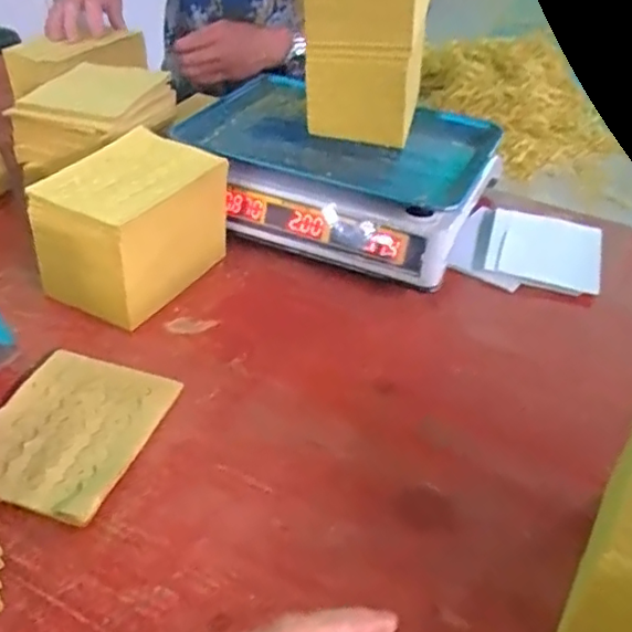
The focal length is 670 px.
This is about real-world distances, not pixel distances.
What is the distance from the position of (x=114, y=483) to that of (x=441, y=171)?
472 millimetres

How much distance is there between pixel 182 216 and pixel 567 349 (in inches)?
16.14

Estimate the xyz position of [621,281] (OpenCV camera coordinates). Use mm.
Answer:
(351, -40, 769)

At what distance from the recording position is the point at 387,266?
2.301 feet

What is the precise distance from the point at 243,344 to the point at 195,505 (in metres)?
0.18

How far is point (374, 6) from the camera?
65.6 centimetres

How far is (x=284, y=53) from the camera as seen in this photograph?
110.3 cm

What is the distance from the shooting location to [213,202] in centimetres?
68.6

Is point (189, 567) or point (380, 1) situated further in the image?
point (380, 1)

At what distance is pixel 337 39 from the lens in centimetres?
68.5

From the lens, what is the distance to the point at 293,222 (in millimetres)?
719

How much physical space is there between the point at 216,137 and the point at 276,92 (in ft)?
0.49

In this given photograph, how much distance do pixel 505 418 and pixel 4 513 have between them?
41.1 centimetres

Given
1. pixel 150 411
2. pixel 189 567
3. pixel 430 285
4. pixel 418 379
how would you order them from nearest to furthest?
pixel 189 567 → pixel 150 411 → pixel 418 379 → pixel 430 285

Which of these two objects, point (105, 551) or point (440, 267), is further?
point (440, 267)

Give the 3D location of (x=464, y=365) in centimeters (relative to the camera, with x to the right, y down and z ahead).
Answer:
(14.3, 4.7, 64.2)

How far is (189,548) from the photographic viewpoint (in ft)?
1.54

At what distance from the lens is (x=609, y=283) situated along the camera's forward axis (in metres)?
0.76

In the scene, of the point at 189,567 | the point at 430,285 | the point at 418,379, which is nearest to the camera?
the point at 189,567

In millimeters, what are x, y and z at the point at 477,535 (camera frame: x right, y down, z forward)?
(115, 156, 477)

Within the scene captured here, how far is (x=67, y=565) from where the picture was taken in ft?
1.47

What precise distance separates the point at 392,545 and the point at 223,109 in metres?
0.56

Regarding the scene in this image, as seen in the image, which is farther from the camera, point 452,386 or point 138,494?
point 452,386
